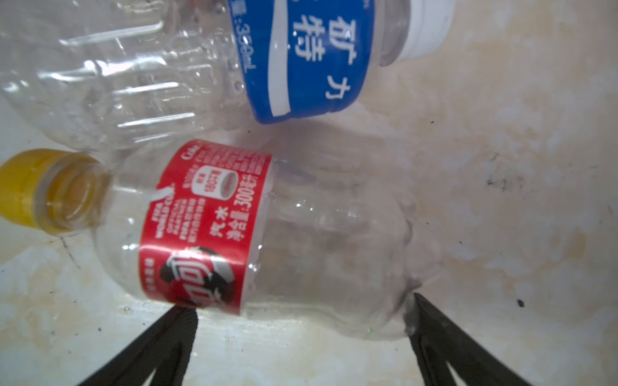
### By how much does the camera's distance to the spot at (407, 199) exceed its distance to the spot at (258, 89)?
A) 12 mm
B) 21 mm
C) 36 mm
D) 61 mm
D

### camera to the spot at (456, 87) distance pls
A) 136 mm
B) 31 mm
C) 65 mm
A

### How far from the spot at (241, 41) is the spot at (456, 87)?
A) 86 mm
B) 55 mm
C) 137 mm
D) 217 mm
C

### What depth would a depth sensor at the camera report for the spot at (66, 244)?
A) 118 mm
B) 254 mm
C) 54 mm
A

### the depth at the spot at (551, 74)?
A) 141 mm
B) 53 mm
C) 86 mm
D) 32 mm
A

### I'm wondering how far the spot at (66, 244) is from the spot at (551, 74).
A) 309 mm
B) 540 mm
A

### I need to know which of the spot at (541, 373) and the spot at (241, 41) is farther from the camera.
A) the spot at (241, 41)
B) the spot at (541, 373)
B

